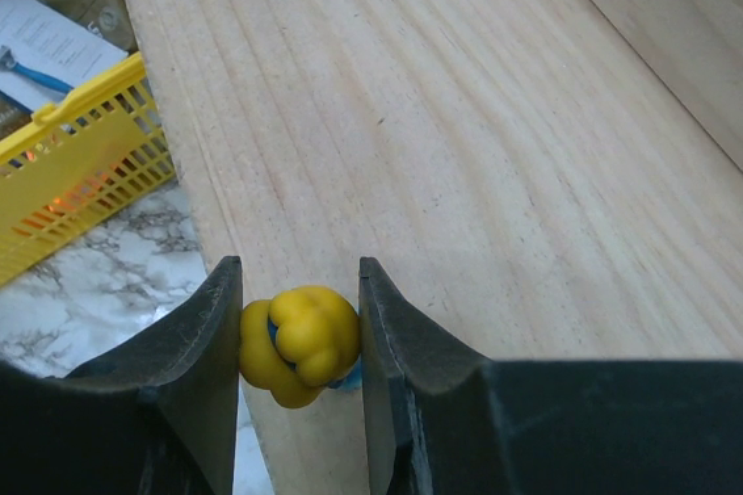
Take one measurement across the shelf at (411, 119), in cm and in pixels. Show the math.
Real size ≈ 20.7 cm
Opposite edges: (163, 119), (693, 119)
Apparent size = 693 − 163 = 530 px
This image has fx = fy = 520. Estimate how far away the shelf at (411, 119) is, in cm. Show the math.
Distance = focal length × real size / apparent size = 520 × 20.7 / 530 = 20.3 cm
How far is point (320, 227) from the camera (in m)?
0.192
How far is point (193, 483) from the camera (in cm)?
8.6
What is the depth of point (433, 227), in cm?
18.4
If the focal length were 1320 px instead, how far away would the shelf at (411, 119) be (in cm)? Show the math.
Distance = focal length × real size / apparent size = 1320 × 20.7 / 530 = 51.6 cm
